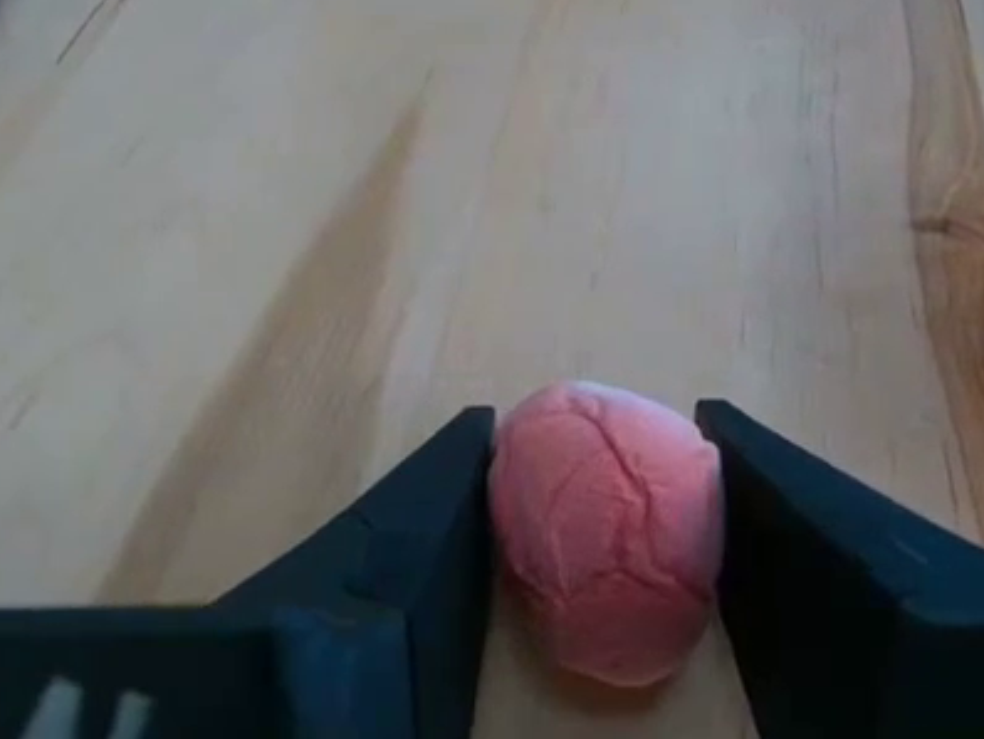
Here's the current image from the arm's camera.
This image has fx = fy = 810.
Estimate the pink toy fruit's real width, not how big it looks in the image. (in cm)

Around 2.4 centimetres across.

